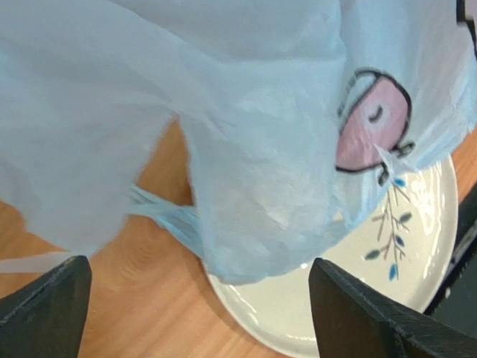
(1) Is the gripper situated to the left of the plastic bag located at (305, 50)? Reply YES or NO.
Solution: YES
(2) If the robot picked up the plastic bag located at (305, 50) and carried it over to the plate located at (395, 250), would it move up or down in the image?
Solution: down
(3) To line up sideways with the plate located at (395, 250), should the gripper move to the left or to the right?
Solution: right
(4) Destination is the plate located at (395, 250). Moving the plastic bag located at (305, 50) there: closer to the camera or farther from the camera?
Solution: farther
